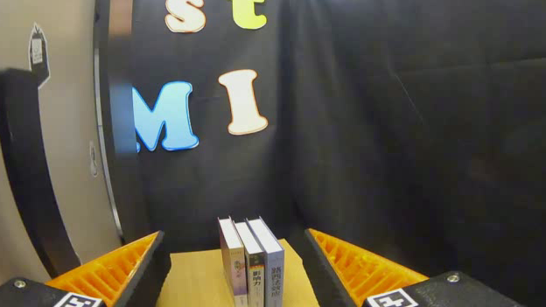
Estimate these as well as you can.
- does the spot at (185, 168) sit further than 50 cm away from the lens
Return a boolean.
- true
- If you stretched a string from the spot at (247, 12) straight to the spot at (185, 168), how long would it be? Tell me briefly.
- Around 92 cm, point to point.
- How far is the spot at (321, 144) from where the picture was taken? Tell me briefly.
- Roughly 118 cm.
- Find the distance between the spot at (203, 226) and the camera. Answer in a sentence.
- I'd say 108 cm.
